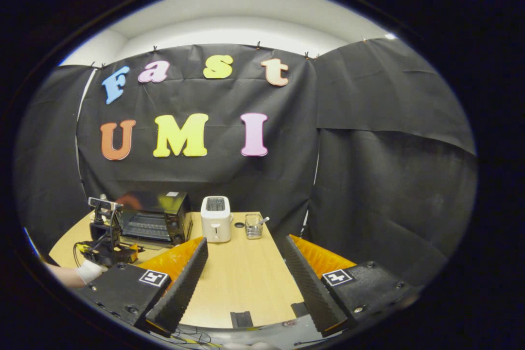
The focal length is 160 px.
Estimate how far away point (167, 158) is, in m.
0.931
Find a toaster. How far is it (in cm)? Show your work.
Location: (216, 214)
Edges: (201, 219), (232, 219)
Size in pixels = 232 - 201 = 31 px
Real size ≈ 12.7 cm
Depth = focal length * real size / size in pixels = 160 * 12.7 / 31 = 65.5 cm
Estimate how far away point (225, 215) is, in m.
0.623
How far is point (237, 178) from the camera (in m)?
0.997
